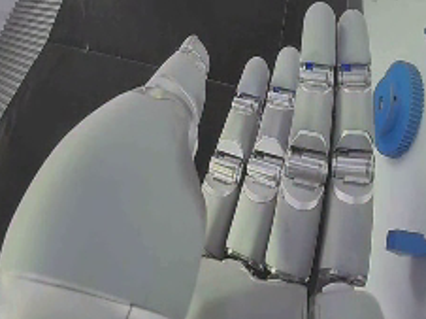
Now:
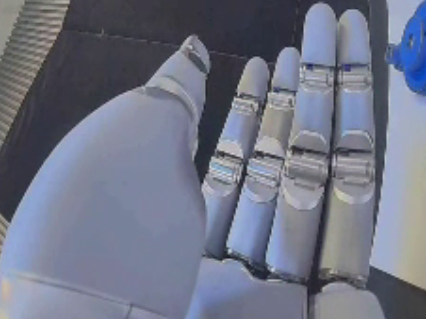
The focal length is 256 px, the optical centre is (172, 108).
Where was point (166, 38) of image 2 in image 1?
[151, 60]
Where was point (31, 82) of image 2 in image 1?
[14, 92]
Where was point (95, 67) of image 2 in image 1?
[78, 83]
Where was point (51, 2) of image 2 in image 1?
[39, 13]
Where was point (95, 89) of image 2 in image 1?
[77, 106]
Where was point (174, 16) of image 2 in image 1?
[159, 38]
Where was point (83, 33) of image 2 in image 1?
[69, 47]
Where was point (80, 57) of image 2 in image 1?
[64, 72]
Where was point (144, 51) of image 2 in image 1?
[127, 72]
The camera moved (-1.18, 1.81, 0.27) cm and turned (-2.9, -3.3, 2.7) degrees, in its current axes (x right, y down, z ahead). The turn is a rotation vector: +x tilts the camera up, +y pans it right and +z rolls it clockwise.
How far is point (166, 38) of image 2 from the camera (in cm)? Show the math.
In image 1: (151, 60)
Lens distortion: too large to triangulate
Estimated depth ~ 89.3 cm
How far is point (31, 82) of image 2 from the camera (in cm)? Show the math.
In image 1: (14, 92)
Lens distortion: too large to triangulate
Estimated depth ~ 119.2 cm
